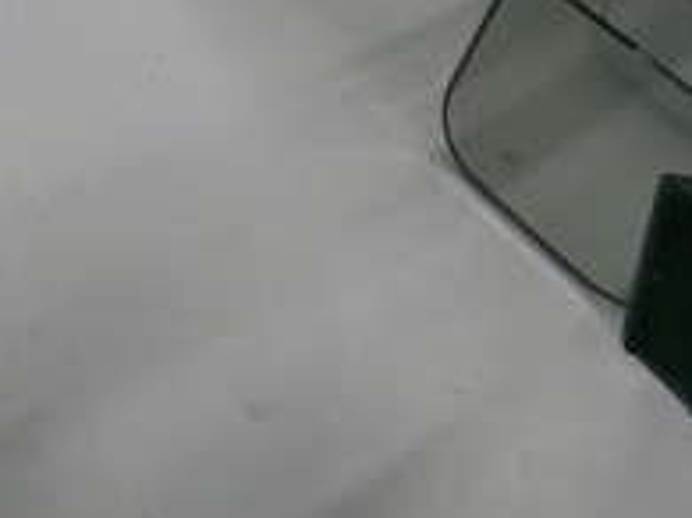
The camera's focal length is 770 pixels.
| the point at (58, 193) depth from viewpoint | 13 cm |
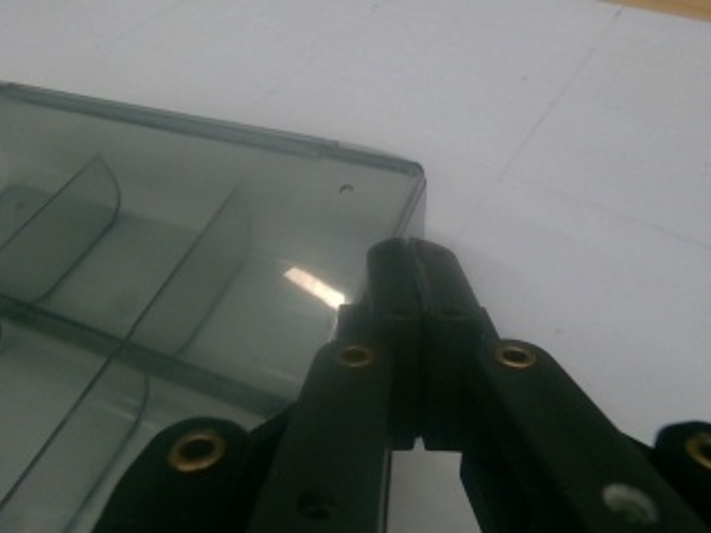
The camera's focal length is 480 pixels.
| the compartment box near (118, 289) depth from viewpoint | 17 cm |
